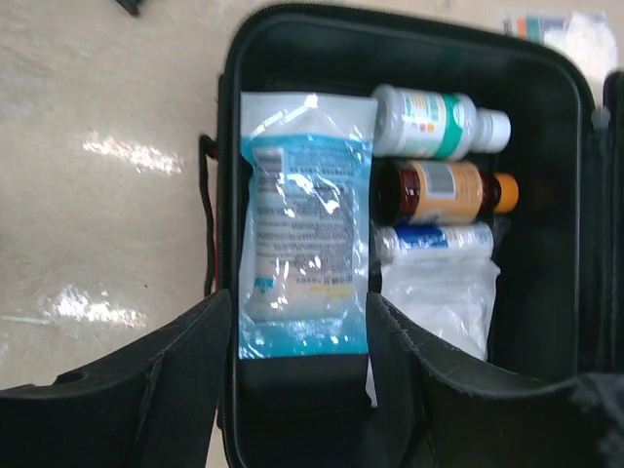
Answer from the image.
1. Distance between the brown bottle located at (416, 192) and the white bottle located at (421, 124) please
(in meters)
Roughly 0.044 meters.
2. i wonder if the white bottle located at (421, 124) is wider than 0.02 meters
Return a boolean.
true
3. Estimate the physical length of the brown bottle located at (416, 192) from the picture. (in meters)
around 0.105 meters
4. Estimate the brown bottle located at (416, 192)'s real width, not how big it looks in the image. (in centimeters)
Looks like 4.1 centimeters.
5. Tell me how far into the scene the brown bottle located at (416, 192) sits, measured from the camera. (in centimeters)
About 24.2 centimeters.
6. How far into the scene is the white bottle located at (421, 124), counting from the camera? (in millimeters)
Estimated at 242 millimeters.
